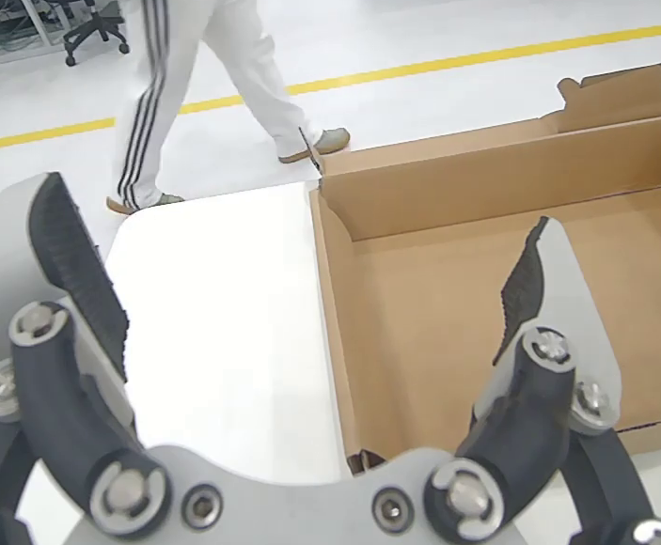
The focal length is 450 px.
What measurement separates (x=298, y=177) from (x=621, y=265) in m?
1.340

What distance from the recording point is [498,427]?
0.076 meters

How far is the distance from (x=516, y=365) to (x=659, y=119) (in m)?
0.405

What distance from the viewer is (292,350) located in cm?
36.1

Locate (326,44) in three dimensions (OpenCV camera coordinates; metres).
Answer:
(-0.013, -1.227, 2.280)

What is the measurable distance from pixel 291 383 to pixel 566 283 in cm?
26.7

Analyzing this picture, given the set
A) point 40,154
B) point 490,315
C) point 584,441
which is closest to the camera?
point 584,441

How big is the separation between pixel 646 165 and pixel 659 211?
0.042 metres

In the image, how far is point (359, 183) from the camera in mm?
385

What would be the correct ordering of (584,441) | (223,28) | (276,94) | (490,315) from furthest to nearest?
(276,94), (223,28), (490,315), (584,441)

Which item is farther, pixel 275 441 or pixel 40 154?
pixel 40 154

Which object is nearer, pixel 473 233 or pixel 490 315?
pixel 490 315

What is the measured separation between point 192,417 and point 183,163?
5.255 ft

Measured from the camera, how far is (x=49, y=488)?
0.967ft

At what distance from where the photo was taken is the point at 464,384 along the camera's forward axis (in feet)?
1.030

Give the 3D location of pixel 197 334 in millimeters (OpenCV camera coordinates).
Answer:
(-109, 51, 377)

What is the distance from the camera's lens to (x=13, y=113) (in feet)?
7.492

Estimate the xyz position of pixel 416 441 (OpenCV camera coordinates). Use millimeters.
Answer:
(51, 101, 295)

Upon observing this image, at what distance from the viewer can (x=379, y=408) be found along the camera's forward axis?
0.275 m

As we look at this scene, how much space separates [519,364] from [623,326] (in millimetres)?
298

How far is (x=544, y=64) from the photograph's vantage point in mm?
1888

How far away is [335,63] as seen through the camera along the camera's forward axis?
2133 millimetres

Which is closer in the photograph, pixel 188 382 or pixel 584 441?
pixel 584 441
